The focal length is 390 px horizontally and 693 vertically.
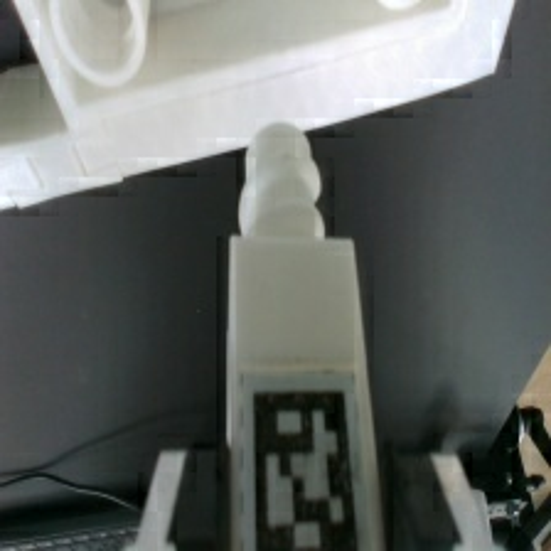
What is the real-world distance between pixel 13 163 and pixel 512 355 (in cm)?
42.2

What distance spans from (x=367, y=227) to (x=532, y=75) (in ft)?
0.344

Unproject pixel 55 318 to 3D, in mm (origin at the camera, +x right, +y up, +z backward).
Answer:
(-161, -19, -281)

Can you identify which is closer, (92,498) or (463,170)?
(463,170)

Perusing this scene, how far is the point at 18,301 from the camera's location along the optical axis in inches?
10.46

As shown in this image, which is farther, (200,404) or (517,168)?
(200,404)

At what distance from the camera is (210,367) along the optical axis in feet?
1.115

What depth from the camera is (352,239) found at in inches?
10.73

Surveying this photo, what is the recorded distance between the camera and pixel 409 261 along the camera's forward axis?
0.292m

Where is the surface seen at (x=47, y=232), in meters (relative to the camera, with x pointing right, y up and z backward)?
(-0.141, 0.013, -0.238)

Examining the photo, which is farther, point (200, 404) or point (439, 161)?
point (200, 404)

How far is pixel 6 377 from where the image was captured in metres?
0.311

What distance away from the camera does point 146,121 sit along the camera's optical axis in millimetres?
167

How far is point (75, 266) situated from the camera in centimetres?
25.6

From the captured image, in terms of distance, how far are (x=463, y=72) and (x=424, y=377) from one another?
0.258m

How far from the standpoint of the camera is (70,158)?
17.5 cm

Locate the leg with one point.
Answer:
(296, 345)

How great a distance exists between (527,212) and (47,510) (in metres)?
0.513
